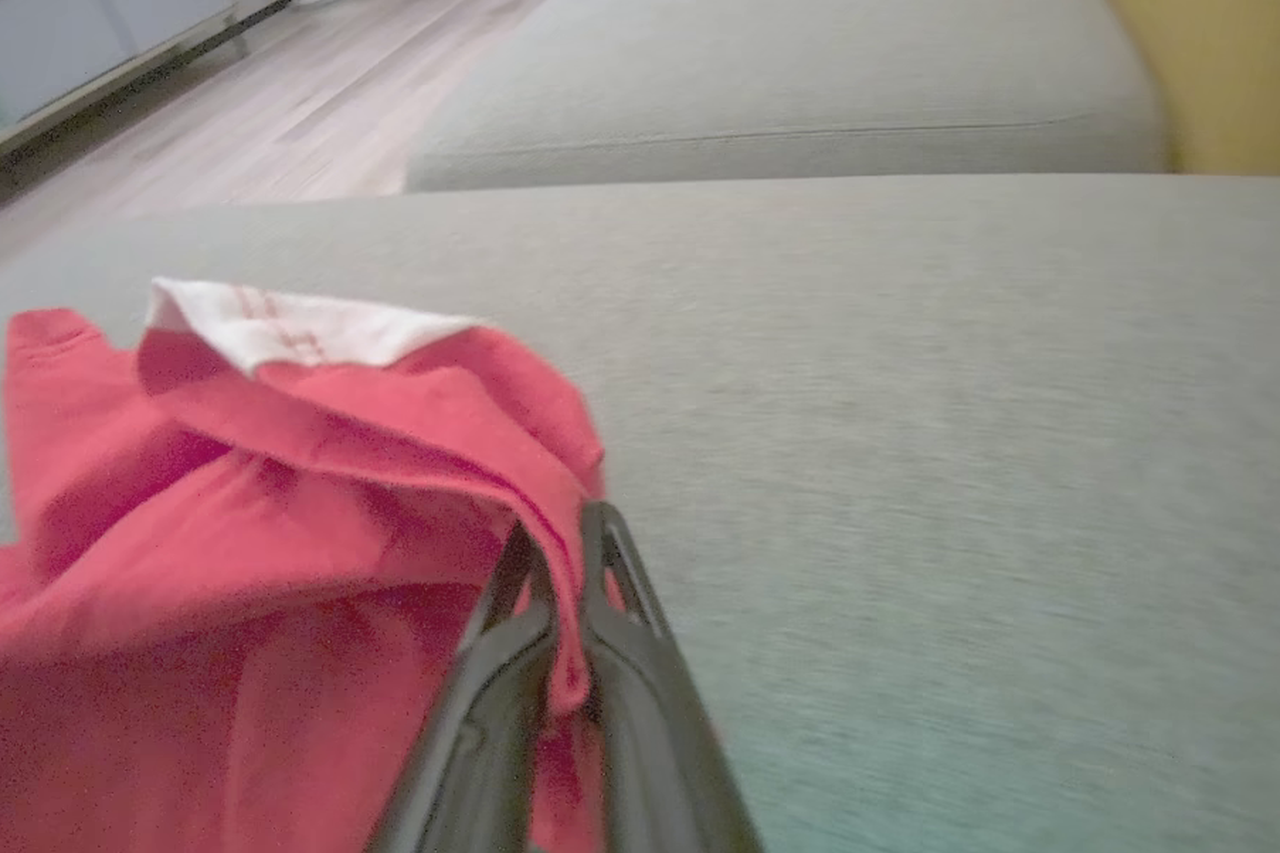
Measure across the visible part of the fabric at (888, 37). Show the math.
Real size ≈ 49.6 cm
Opposite edges: (496, 48), (1123, 31)
Size in pixels = √((1123 − 496)² + (48 − 31)²) = 627 px
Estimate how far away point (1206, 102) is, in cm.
41.7
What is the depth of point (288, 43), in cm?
257.7
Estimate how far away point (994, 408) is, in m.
0.193
